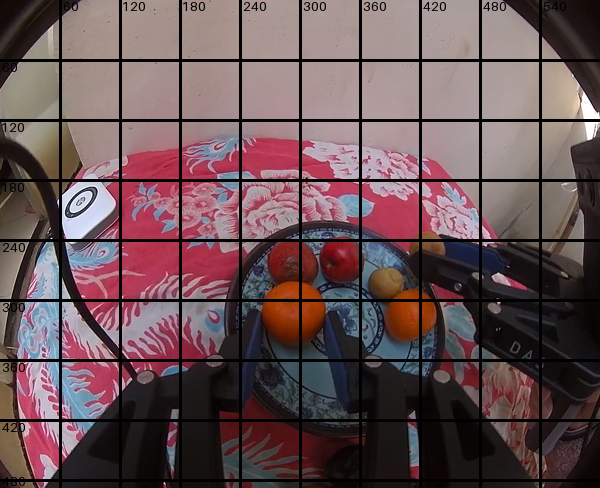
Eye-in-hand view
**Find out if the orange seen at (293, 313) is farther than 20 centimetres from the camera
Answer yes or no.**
No

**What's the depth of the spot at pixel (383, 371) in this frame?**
Depth: 6.9 centimetres.

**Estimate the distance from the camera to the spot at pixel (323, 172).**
It's about 24.3 centimetres away.

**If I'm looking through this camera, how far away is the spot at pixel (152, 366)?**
I'd estimate 10.3 centimetres.

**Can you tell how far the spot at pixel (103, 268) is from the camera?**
Maybe 13.1 centimetres.

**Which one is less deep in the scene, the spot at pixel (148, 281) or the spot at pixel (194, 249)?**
The nearer one is the spot at pixel (148, 281).

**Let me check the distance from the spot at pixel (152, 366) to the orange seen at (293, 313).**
Approximately 9.2 centimetres.

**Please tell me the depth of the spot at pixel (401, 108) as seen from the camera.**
Roughly 26.4 centimetres.

